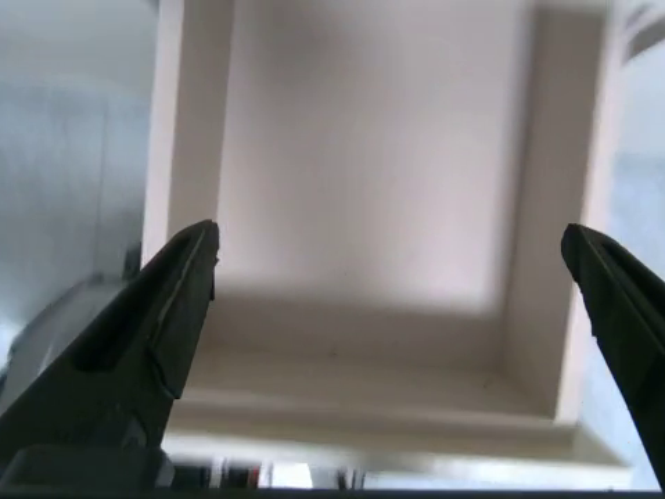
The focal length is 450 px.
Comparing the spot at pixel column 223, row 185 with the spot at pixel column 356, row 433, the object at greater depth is the spot at pixel column 223, row 185.
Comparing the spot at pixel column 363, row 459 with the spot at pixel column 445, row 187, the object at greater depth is the spot at pixel column 445, row 187.
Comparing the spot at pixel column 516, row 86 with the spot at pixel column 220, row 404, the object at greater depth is the spot at pixel column 516, row 86.
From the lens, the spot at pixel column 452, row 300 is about 491 mm away.
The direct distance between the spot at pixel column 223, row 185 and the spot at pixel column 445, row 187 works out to 235 mm.
